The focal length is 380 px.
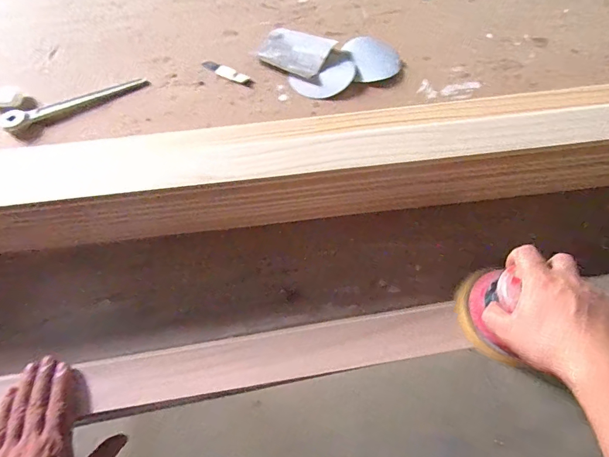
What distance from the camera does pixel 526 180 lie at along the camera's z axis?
1.727 ft

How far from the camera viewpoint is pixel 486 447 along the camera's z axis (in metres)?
1.272

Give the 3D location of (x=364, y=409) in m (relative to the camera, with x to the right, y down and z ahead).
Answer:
(0.212, 0.640, 1.358)

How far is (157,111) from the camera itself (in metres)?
0.671

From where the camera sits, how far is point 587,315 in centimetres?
33.6

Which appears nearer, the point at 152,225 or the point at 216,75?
the point at 152,225

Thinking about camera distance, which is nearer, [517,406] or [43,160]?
[43,160]

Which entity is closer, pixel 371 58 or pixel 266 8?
pixel 371 58

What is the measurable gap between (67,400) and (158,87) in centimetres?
52.9

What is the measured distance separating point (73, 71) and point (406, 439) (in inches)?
56.13

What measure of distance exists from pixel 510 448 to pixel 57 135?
1520mm

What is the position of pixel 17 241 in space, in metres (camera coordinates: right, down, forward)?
(-0.363, 0.016, 0.486)

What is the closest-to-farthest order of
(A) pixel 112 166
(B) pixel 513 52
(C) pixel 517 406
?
(A) pixel 112 166
(B) pixel 513 52
(C) pixel 517 406

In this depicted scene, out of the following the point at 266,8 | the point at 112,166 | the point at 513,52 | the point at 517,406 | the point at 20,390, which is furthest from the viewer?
the point at 517,406

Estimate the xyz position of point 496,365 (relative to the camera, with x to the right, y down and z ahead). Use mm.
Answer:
(650, 463, 1302)

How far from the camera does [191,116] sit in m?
0.667

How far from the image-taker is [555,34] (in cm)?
77.1

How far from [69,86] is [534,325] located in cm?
80.8

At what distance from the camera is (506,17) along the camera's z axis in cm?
79.2

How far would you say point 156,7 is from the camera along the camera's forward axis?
815 millimetres

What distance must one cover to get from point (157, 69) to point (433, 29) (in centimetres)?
54.4

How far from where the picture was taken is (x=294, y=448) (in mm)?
1311

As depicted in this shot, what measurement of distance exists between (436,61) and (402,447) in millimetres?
1227
